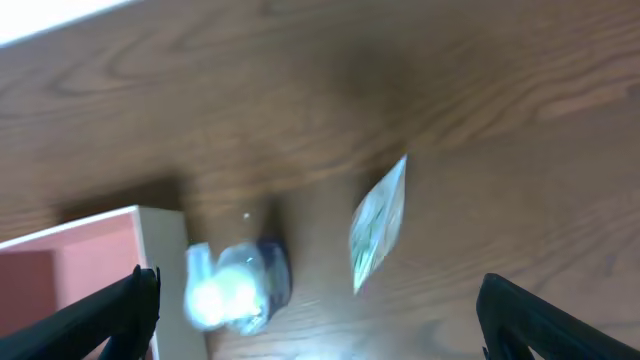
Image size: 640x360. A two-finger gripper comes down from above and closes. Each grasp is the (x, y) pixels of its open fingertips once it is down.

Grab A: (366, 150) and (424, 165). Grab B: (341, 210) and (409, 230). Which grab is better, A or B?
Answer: B

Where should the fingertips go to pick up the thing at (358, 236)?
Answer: [[338, 208], [413, 235]]

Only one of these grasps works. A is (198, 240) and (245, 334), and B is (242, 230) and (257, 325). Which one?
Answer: A

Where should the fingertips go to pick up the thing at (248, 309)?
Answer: [[225, 236], [225, 332]]

